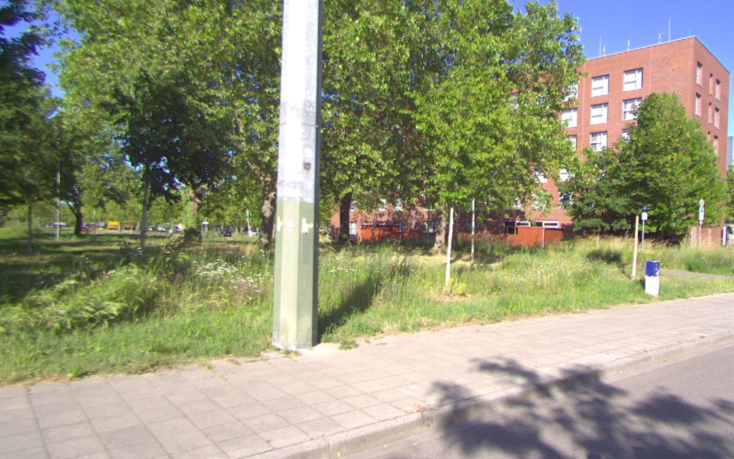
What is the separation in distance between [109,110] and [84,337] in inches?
365

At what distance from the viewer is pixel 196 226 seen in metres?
29.3

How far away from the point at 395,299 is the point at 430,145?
360 centimetres

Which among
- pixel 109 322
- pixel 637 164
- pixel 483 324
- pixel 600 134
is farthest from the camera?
pixel 600 134

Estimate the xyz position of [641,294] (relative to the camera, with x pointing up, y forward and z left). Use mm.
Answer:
(-1530, 12175, -6653)

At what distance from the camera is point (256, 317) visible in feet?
25.3

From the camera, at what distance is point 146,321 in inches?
274

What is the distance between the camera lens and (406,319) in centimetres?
777

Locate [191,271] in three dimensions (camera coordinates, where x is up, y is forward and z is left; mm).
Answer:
(-662, 8595, 2834)

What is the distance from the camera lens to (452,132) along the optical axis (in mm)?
11046

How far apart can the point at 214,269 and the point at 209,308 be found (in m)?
0.62

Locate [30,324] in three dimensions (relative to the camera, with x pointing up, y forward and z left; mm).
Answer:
(-1014, 5984, 3724)

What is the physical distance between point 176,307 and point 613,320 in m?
7.17

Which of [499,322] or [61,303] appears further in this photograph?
[499,322]

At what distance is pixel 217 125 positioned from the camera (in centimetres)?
1418

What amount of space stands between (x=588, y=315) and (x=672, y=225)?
3926 centimetres

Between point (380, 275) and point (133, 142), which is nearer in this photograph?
point (380, 275)

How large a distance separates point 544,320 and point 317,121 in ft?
16.5

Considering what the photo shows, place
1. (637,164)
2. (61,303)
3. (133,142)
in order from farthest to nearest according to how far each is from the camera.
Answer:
(637,164)
(133,142)
(61,303)

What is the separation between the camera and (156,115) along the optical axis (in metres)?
13.2

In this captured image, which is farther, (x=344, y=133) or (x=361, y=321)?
(x=344, y=133)

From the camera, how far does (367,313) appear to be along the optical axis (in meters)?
8.26

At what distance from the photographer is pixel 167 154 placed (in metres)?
13.4
